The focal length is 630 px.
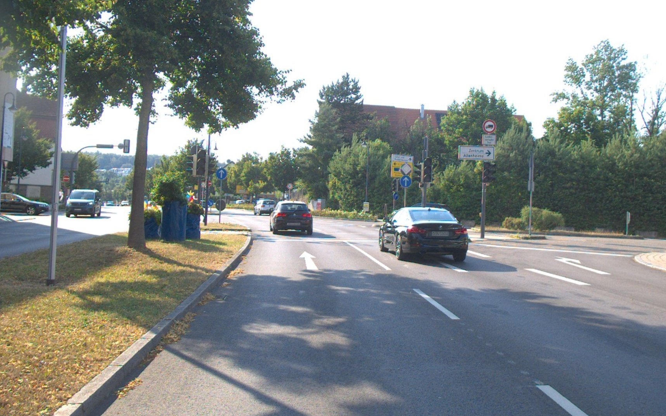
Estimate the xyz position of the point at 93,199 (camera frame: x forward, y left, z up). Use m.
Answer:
(43.46, 16.57, 0.58)

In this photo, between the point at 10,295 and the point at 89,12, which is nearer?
the point at 89,12

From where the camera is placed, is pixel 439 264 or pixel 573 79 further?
pixel 573 79

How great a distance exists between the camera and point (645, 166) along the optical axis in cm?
4185

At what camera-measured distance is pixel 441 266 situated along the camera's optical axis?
49.9 ft

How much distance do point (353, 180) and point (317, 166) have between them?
11.7m

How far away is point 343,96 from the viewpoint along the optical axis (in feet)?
255

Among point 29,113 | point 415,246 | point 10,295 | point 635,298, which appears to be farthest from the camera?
point 29,113

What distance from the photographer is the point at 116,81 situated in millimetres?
13820

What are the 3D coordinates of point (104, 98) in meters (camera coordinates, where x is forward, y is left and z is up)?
(16.83, 6.13, 2.80)

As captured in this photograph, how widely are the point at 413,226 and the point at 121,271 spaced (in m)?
7.25

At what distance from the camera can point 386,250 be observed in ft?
63.8

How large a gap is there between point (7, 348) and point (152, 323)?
1634 mm

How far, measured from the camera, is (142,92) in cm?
1820

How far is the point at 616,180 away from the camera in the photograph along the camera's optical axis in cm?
4262

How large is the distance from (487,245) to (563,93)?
172 feet

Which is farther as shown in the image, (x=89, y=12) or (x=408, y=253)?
(x=408, y=253)

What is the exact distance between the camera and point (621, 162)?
41425 millimetres

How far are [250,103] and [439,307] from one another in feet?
31.7

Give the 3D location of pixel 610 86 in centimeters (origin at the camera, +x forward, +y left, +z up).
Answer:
(6548, -2905, 1215)

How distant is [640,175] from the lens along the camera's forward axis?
4258 centimetres

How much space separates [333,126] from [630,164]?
135 ft

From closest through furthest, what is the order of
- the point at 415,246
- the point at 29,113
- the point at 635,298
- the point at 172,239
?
1. the point at 635,298
2. the point at 415,246
3. the point at 172,239
4. the point at 29,113
